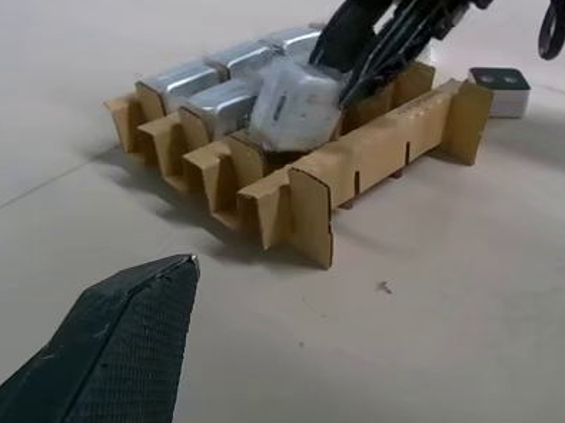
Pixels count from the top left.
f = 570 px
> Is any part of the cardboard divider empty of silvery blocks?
Yes, some of the slots nearest the camera have nothing silvery in them.
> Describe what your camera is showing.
A black robotic hand or gripper holds a shiny block over a slotted cardboard divider containing other silvery blocks, on a pale surface with a dark textured object in the lower left corner.
> When you look at this picture and think about how far things are from the camera, which would you say is nearer, the tan cardboard divider tray located at [312, 163] or the surface at [515, 326]?
the surface at [515, 326]
> Which of these is closer to the viewer: the surface at [434, 335] or the surface at [539, 166]?
the surface at [434, 335]
> Which object, the surface at [504, 287] or the surface at [442, 150], has more distance to the camera?
the surface at [442, 150]
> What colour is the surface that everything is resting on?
Pale grey or off-white.
